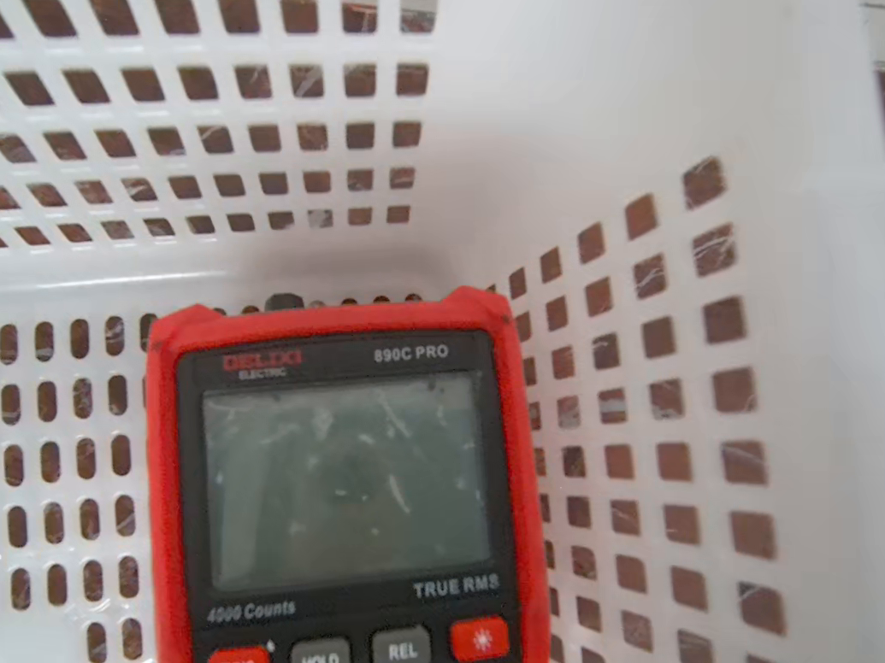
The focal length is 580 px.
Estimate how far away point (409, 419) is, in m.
0.12
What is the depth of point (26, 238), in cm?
15.2
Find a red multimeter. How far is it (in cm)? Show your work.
Location: (347, 560)
Edge pixels: (156, 617), (546, 596)
Apparent span = sqrt((546 - 156)**2 + (617 - 596)**2) = 391 px
Real span ~ 7.8 cm
Depth = focal length * real span / apparent span = 580 * 7.8 / 391 = 11.6 cm
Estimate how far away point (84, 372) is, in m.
0.16
